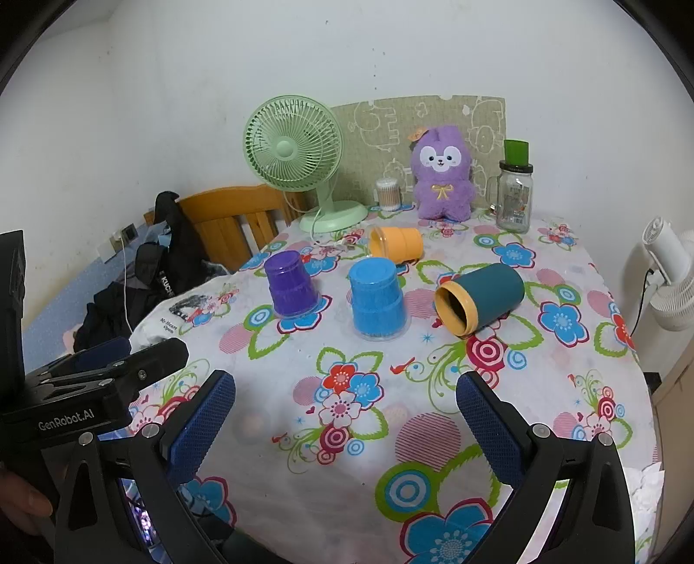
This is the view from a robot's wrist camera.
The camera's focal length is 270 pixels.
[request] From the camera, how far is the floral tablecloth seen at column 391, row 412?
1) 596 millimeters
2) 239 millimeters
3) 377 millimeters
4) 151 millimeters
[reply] 2
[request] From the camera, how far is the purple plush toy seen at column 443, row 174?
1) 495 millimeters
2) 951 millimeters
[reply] 1
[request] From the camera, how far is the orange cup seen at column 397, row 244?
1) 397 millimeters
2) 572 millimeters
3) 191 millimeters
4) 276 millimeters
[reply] 1
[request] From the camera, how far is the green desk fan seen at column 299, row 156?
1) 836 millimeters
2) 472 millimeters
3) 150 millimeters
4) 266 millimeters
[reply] 2
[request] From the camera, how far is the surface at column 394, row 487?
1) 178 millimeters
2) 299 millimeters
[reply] 1
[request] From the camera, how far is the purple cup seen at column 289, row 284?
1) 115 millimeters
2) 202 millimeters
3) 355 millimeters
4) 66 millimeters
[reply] 3
